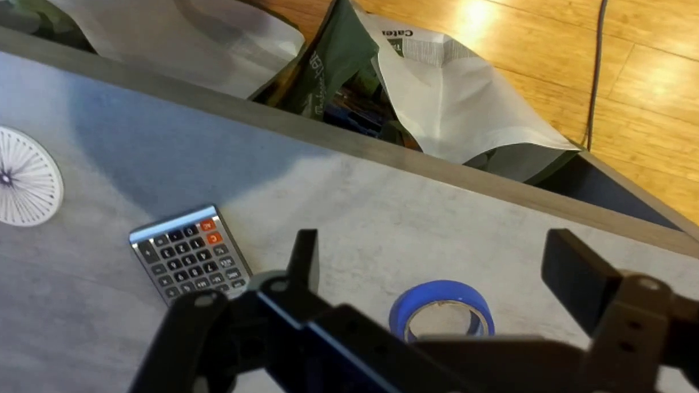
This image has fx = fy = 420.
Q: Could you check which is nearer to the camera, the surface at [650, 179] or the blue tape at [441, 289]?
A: The blue tape at [441, 289].
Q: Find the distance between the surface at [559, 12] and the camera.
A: 102.6cm.
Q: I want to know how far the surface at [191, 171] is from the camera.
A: 39.7cm.
